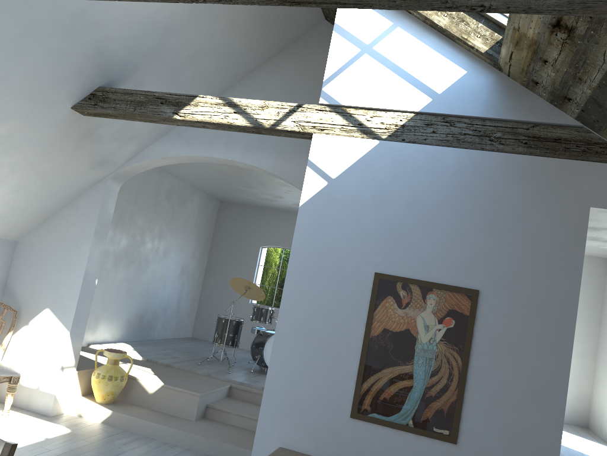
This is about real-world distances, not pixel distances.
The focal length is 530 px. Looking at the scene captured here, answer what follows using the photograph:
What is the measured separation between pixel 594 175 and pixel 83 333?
17.8 feet

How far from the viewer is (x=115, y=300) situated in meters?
8.31

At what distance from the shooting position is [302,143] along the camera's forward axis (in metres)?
5.56

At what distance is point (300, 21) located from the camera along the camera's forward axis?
18.1ft

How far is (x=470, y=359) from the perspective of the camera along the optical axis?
3.61 m

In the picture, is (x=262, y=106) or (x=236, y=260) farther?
(x=236, y=260)

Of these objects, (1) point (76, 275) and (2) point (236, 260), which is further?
(2) point (236, 260)

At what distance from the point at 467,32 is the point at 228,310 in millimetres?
8191

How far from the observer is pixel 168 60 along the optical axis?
4986 millimetres

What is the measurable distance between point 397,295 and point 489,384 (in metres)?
0.85

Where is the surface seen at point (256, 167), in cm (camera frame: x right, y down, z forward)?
(-50, -65, 566)

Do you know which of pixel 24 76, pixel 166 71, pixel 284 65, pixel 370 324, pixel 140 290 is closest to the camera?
pixel 370 324

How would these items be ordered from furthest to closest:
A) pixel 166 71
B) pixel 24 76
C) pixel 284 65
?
pixel 284 65
pixel 166 71
pixel 24 76

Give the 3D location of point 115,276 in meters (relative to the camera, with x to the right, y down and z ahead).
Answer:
(-2.94, 0.75, 8.21)

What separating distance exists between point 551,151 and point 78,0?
3.63 meters

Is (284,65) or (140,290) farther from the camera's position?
(140,290)

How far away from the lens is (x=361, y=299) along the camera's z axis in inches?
152

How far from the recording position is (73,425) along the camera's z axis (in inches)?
222

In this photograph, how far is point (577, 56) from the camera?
3.06m

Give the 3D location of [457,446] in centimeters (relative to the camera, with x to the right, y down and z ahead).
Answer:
(104, 146, 354)

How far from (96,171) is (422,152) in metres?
3.78

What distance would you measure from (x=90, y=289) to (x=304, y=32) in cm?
380

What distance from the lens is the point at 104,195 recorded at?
20.0 ft
